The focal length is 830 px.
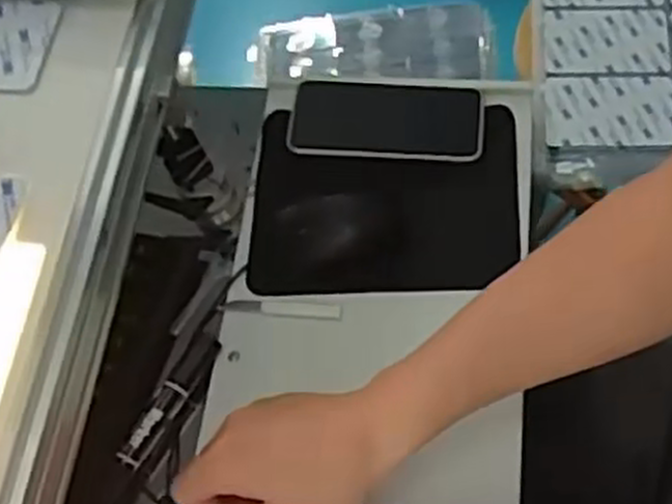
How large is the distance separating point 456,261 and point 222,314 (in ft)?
0.608

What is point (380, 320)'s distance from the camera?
2.153ft

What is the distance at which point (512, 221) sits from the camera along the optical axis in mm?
650

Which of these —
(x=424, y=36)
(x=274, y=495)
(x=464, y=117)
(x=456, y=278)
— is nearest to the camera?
(x=274, y=495)

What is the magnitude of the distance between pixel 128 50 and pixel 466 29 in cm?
69.0

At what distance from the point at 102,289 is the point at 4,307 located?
0.054 metres

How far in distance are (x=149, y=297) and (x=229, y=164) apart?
0.444 feet

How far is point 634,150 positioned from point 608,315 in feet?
0.927

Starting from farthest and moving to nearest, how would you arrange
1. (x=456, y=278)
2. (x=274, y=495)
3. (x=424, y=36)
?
(x=424, y=36), (x=456, y=278), (x=274, y=495)

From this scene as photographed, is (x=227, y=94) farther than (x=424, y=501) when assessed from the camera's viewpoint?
Yes

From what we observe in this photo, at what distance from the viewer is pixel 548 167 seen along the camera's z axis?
0.724 meters

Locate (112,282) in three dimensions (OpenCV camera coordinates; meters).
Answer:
(-0.137, 0.021, 0.561)

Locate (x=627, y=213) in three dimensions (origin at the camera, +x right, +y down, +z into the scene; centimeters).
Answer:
(16.7, -2.3, 46.1)

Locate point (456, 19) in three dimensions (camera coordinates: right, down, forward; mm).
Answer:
(172, -324, 1190)

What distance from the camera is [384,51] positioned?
3.869ft

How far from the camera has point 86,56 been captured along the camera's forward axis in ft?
2.032

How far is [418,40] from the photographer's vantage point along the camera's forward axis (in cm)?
117.2

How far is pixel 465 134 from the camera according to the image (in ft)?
2.325

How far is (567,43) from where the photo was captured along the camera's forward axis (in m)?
0.771

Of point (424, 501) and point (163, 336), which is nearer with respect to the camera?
point (424, 501)

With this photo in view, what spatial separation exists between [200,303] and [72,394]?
0.178 m

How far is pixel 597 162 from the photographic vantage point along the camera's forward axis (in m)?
0.709

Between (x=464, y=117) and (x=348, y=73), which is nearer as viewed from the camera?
(x=464, y=117)
